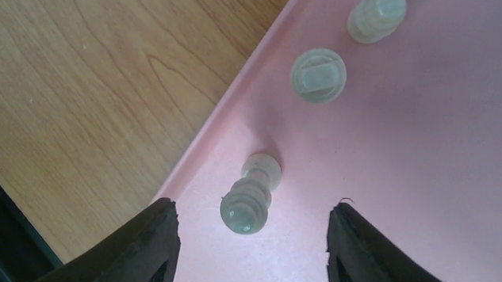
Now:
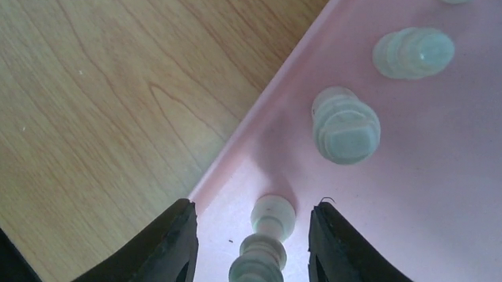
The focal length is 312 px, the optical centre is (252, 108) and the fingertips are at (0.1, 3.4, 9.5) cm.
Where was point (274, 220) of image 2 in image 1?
[261, 171]
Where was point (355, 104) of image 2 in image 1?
[325, 52]
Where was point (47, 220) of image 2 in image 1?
[52, 187]
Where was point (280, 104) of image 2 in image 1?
[265, 69]
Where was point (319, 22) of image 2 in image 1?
out of view
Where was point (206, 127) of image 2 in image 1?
[200, 94]
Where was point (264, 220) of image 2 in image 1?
[253, 171]
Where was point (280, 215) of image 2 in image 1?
[267, 168]
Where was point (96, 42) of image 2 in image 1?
[99, 18]
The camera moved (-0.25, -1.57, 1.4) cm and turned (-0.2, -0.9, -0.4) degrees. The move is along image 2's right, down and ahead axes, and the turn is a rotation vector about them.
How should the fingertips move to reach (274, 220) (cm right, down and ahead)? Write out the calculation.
Match in image 1: (261, 171)
Lens distortion: small
Without the rotation = (261, 171) rotated by (0.2, 0.9, 0.4) degrees = (265, 170)
Disparity in y = 170 - 220 = -50 px
Pixels from centre = 170 - 108 = 62 px
Depth = (focal length × move down - pixels from centre × move ahead) / disparity = (312 × (-1.57) - 62 × 1.4) / (-50) = (-489.84 - 86.8) / (-50) = -576.64 / (-50) = 11.5 cm
Right of the camera = (x - centre x) × depth / focal length = (274 - 252) × 11.5 / 312 = 0.8 cm
Down from the camera = (y - centre y) × depth / focal length = (220 - 108) × 11.5 / 312 = 4.1 cm
From the fingertips = (right, down, depth) - fingertips = (0.8, 4.1, 11.5) - (0.1, 3.4, 9.5) = (0.7, 0.7, 2.0) cm
Between the fingers? maybe
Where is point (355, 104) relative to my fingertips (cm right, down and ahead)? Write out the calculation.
Match in image 1: (325, 52)
Lens distortion: small
Without the rotation = (325, 52) rotated by (0.2, 0.9, 0.4) degrees = (331, 51)
Disparity in y = 51 - 104 = -53 px
Pixels from centre = 51 - 108 = -57 px
Depth = (focal length × move down - pixels from centre × move ahead) / disparity = (312 × (-1.57) - (-57) × 1.4) / (-53) = (-489.84 - (-79.8)) / (-53) = -410.04 / (-53) = 7.7 cm
Right of the camera = (x - centre x) × depth / focal length = (355 - 252) × 7.7 / 312 = 2.5 cm
Down from the camera = (y - centre y) × depth / focal length = (104 - 108) × 7.7 / 312 = -0.1 cm
From the fingertips = (right, down, depth) - fingertips = (2.5, -0.1, 7.7) - (0.1, 3.4, 9.5) = (2.4, -3.5, -1.8) cm
Between the fingers? no
